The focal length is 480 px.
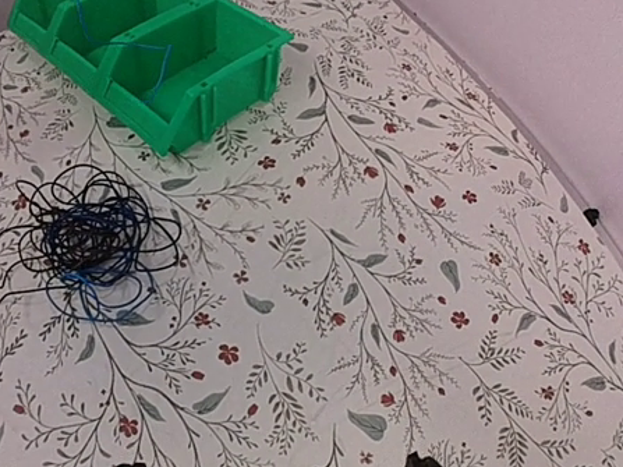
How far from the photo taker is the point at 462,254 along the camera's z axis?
44.0 cm

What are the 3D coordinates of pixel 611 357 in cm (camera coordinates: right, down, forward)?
(30.1, 12.0, 40.0)

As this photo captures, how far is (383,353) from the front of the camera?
37.5 centimetres

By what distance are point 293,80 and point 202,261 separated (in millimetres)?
262

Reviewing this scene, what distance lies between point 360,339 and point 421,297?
0.071 m

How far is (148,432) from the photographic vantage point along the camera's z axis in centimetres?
31.3

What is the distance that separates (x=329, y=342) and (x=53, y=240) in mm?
246

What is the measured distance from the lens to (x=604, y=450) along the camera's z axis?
34.8 centimetres

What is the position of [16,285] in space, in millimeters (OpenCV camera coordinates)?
(-256, 45, 356)

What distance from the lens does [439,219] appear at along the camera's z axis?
458 millimetres

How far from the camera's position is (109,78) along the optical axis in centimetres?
43.7

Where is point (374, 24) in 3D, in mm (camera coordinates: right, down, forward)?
(95, -301, 640)

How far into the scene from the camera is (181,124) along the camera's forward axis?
41.1 cm

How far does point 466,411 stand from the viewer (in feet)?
1.168

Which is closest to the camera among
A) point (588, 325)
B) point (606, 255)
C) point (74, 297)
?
point (74, 297)

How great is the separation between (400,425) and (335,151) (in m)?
0.278

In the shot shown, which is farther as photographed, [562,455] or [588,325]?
[588,325]

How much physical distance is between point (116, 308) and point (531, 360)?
1.193ft

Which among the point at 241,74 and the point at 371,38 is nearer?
the point at 241,74

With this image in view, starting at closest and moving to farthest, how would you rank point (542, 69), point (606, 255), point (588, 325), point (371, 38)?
point (588, 325) → point (606, 255) → point (542, 69) → point (371, 38)

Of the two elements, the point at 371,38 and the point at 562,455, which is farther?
the point at 371,38

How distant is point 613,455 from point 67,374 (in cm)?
48.1

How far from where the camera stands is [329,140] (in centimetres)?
49.6
